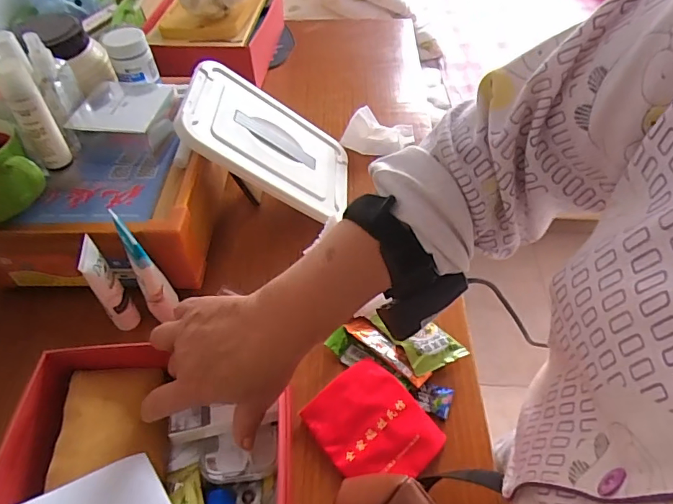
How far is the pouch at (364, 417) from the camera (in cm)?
46.1
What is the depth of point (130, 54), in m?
0.61
